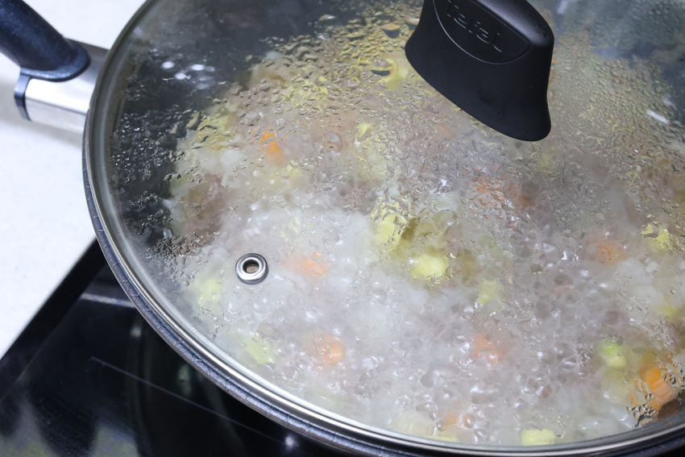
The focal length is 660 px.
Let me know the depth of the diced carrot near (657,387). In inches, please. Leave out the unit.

9.7

